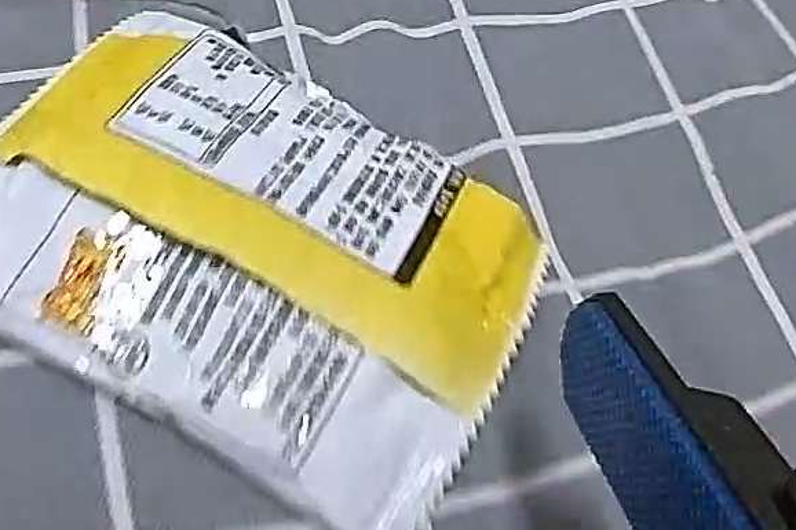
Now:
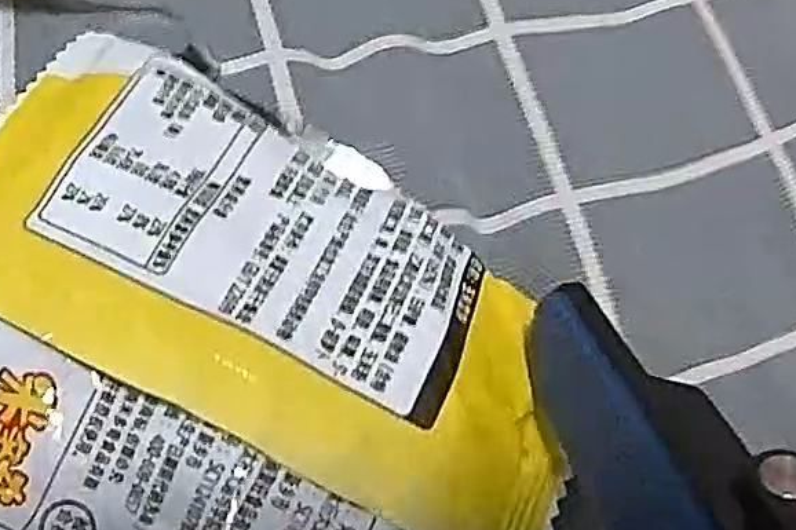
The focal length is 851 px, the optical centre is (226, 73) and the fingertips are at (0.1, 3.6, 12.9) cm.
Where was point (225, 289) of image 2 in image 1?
[258, 180]
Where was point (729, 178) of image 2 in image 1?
[645, 137]
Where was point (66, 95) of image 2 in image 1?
[132, 47]
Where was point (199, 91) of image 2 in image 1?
[240, 54]
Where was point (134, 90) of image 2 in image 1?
[191, 49]
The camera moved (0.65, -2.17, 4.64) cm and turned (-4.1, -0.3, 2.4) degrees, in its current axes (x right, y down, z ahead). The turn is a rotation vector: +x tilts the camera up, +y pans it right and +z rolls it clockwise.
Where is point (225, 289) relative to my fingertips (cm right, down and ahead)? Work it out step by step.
Same point in image 1: (258, 180)
Lens distortion: small
Without the rotation = (258, 180) rotated by (4.1, 0.3, -2.4) degrees = (265, 117)
Parallax in y = 117 − 289 = -172 px
Pixels from centre = 117 − 73 = 44 px
Depth = (focal length × move down − pixels from centre × move ahead) ÷ parallax = (851 × (-2.17) − 44 × 4.64) ÷ (-172) = (-1846.67 − 204.16) ÷ (-172) = -2050.83 ÷ (-172) = 11.9 cm
Right of the camera = (x − centre x) × depth ÷ focal length = (225 − 226) × 11.9 ÷ 851 = 0.0 cm
Down from the camera = (y − centre y) × depth ÷ focal length = (289 − 73) × 11.9 ÷ 851 = 3.0 cm
Offset = (right, down, depth) − fingertips = (0.0, 3.0, 11.9) − (0.1, 3.6, 12.9) = (-0.1, -0.6, -1.0) cm
Would the fingertips close on that exact spot? yes
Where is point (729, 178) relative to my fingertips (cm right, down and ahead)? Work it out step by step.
Same point in image 1: (645, 137)
Lens distortion: large, but it has little effect on this depth
Without the rotation = (645, 137) rotated by (4.1, 0.3, -2.4) degrees = (651, 58)
Parallax in y = 58 − 178 = -120 px
Pixels from centre = 58 − 73 = -15 px
Depth = (focal length × move down − pixels from centre × move ahead) ÷ parallax = (851 × (-2.17) − (-15) × 4.64) ÷ (-120) = (-1846.67 − (-69.6)) ÷ (-120) = -1777.07 ÷ (-120) = 14.8 cm
Right of the camera ≈ 10.0 cm
Down from the camera ≈ 2.1 cm
Offset = (right, down, depth) − fingertips = (10.0, 2.1, 14.8) − (0.1, 3.6, 12.9) = (9.9, -1.5, 1.9) cm
Would the fingertips close on that exact spot? no
